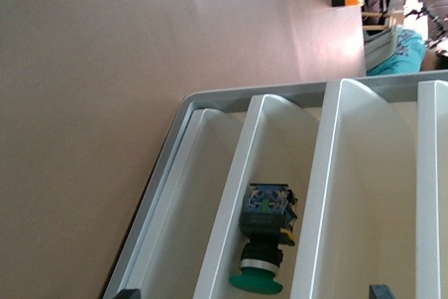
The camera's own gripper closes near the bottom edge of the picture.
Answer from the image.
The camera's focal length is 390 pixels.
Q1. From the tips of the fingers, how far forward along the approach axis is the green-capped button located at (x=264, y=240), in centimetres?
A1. 12.2

